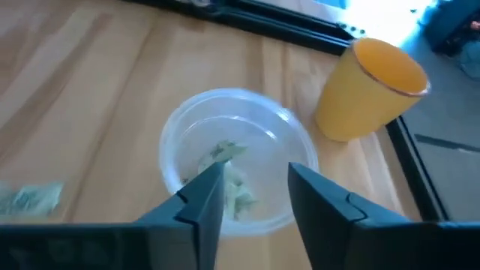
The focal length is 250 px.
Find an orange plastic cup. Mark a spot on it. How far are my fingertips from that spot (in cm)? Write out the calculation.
Where the fingertips would meet: at (262, 175), depth ≈ 10.9 cm
Orange plastic cup: at (377, 83), depth ≈ 21.9 cm
Forward = object depth - fingertip depth = 21.9 - 10.9 = 11.0 cm
Right of the fingertips ≈ 11.5 cm
Down from the fingertips ≈ -6.3 cm
Straight-line distance = √(forward² + right² + down²) = √(11.0² + 11.5² + (-6.3)²) = 17.1 cm
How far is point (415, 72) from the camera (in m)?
0.25
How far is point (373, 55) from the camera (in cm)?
27.0
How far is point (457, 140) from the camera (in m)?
1.80
